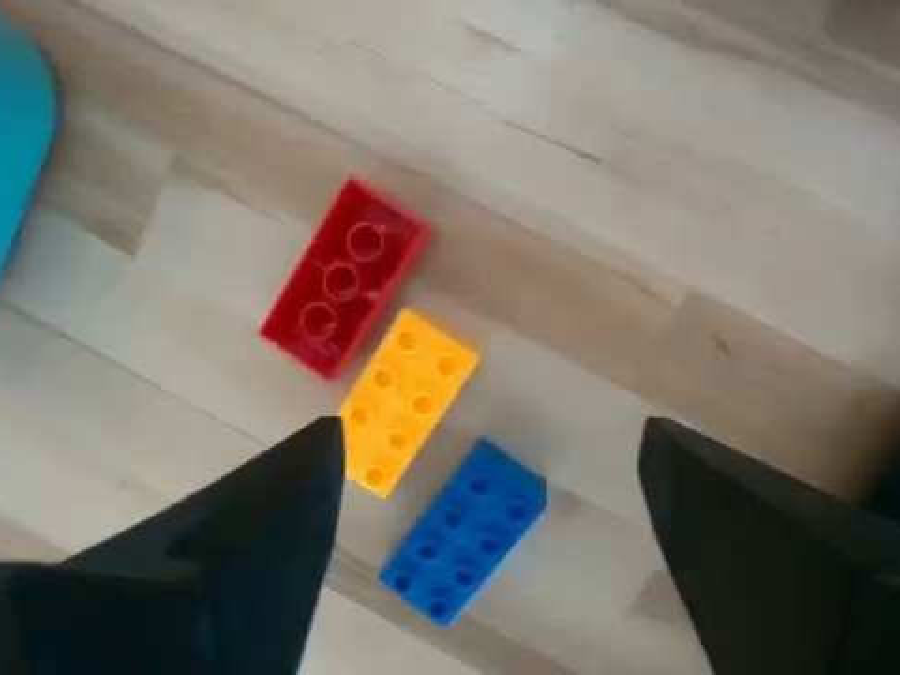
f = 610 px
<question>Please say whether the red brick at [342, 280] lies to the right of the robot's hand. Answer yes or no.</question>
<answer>No</answer>
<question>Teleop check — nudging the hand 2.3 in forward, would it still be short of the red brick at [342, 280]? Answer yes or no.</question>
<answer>Yes</answer>
